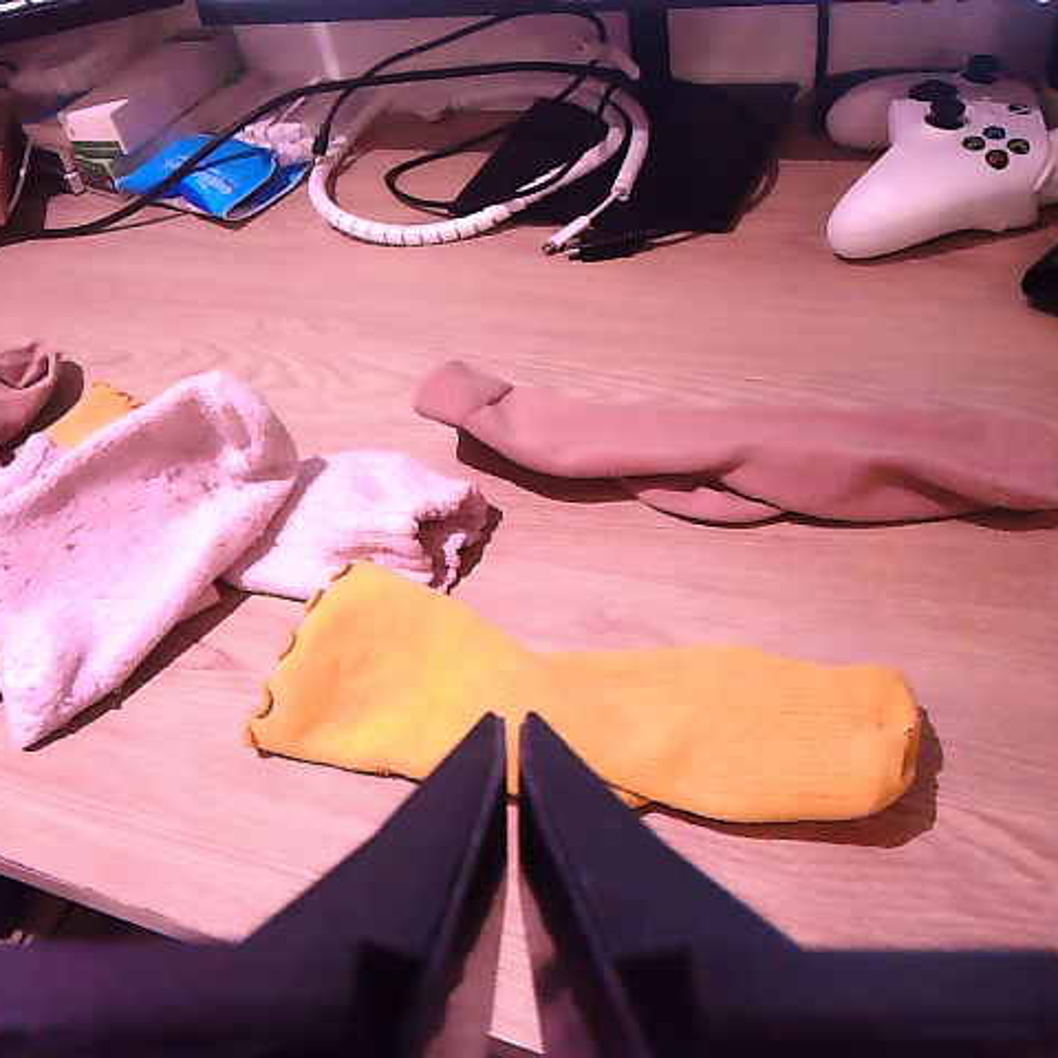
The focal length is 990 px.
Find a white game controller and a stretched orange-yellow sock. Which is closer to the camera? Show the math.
White game controller: at (933, 166), depth ≈ 48.9 cm
Stretched orange-yellow sock: at (591, 706), depth ≈ 32.6 cm
Comparison: 32.6 < 48.9
Closer: stretched orange-yellow sock
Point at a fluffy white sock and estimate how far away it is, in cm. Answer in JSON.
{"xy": [109, 532], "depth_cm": 41.0}
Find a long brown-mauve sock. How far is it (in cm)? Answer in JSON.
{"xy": [768, 452], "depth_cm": 39.5}
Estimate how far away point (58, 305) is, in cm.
64.6
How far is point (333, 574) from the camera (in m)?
0.41
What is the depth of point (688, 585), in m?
0.39
